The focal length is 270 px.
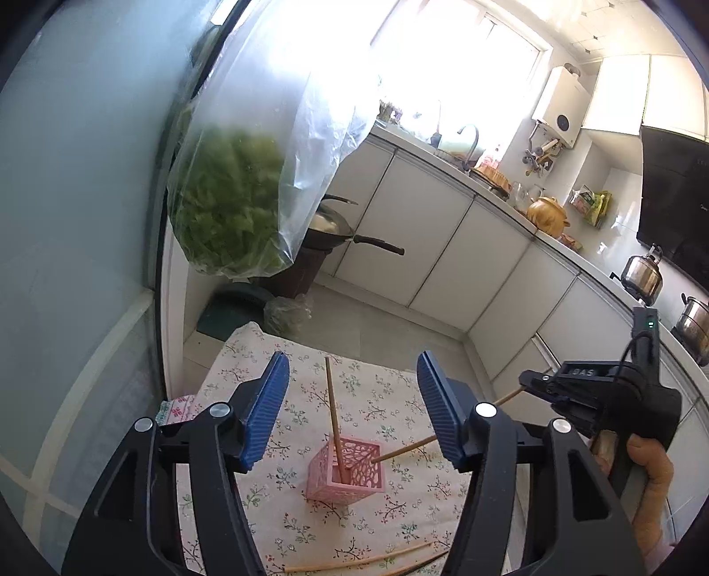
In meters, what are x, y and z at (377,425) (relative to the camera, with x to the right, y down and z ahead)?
(0.043, 0.258, 0.474)

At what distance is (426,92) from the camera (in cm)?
136.9

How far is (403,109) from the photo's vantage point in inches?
55.78

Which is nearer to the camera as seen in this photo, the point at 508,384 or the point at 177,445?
the point at 177,445

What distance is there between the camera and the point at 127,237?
0.184 m

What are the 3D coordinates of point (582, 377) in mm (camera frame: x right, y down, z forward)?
(188, 72, 158)

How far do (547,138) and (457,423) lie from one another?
2086mm

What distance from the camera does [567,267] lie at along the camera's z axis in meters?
0.899

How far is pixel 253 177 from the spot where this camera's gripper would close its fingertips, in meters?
0.120

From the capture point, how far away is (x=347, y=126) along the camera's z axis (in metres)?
0.191

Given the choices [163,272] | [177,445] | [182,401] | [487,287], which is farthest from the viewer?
[487,287]

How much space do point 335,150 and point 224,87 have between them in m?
0.095

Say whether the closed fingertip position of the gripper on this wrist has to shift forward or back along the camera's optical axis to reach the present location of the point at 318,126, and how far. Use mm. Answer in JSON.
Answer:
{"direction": "forward", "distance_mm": 23}

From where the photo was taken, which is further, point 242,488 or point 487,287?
point 487,287

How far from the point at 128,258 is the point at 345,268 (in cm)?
110.6

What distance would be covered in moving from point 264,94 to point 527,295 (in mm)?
1312

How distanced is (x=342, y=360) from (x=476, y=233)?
36.88 inches

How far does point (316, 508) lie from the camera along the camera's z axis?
297 mm

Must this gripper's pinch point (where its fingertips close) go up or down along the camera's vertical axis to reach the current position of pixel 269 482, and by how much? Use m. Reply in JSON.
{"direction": "down", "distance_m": 0.240}

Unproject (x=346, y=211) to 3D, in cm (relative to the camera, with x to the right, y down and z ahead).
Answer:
(-3.5, -33.8, 114.3)

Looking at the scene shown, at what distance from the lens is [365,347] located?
1.126 meters

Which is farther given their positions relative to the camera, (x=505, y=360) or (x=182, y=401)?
(x=505, y=360)

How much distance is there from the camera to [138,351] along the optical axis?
0.845 ft

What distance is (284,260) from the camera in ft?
0.566

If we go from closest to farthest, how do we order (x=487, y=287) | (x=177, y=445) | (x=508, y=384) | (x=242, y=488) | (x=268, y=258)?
(x=177, y=445)
(x=268, y=258)
(x=242, y=488)
(x=508, y=384)
(x=487, y=287)

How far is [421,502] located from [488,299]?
1.201m

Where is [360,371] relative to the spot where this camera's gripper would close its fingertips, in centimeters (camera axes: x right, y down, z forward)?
(1.1, 14.3, 44.3)
